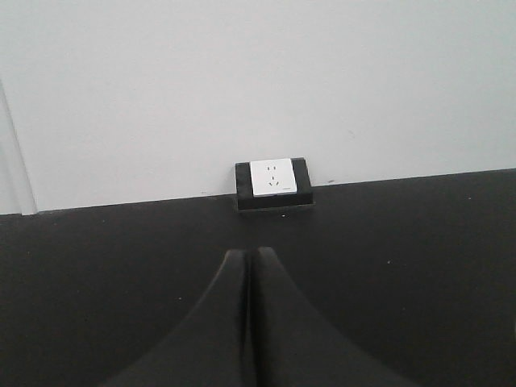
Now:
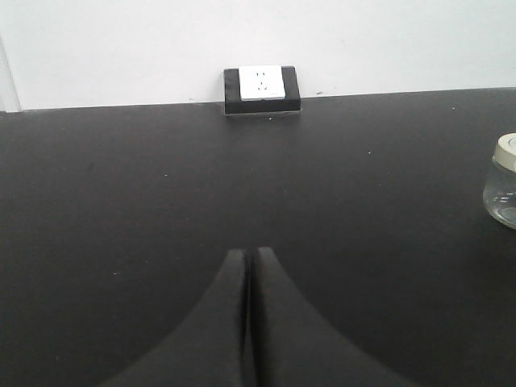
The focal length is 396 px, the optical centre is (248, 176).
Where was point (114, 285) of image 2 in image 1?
out of view
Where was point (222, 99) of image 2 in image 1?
[234, 192]
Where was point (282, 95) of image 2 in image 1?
[294, 190]
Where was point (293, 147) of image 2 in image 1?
[309, 254]
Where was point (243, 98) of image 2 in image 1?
[255, 195]
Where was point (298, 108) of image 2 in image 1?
[311, 201]
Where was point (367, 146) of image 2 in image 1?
[385, 251]
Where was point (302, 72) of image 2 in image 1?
[313, 162]
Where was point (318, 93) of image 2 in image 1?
[330, 182]
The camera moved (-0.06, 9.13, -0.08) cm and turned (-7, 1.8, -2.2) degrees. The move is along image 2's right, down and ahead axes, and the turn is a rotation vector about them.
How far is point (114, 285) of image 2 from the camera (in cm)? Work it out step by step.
In image 1: out of view, so can't triangulate
Depth ≈ 34.7 cm
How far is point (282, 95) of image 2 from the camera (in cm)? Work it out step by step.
In image 1: (294, 190)
Lens distortion: small
Corrected for the turn = (294, 190) rotated by (7, -1.8, 2.2) degrees = (282, 143)
Parallax in y = 143 - 95 = 48 px
Pixels from centre = 143 - 176 = -33 px
Depth = (focal length * move down - pixels from centre * move ahead) / parallax = (396 * 9.13 - (-33) * (-0.08)) / 48 = (3615.48 - 2.64) / 48 = 3612.84 / 48 = 75.3 cm
